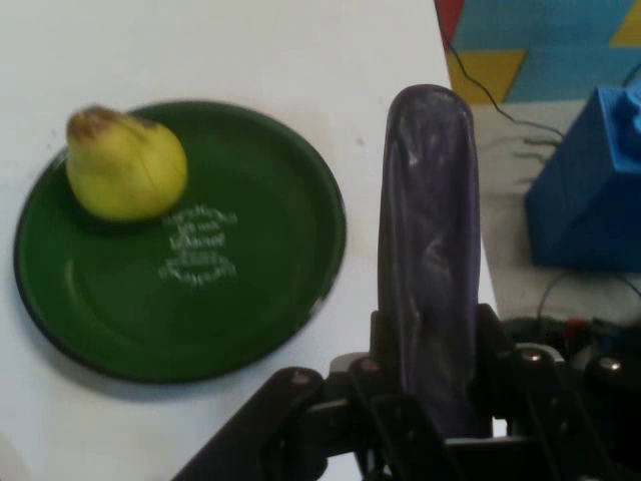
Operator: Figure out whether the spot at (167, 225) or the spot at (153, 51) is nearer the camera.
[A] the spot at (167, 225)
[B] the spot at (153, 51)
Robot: A
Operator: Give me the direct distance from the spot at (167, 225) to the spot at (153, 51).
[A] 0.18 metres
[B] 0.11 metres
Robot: A
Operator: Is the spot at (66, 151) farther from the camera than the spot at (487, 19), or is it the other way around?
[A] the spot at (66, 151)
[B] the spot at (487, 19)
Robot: B
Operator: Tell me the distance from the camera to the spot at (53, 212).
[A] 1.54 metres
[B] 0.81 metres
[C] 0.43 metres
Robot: C
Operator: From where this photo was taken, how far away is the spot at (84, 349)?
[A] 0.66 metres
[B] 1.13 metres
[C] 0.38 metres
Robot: C
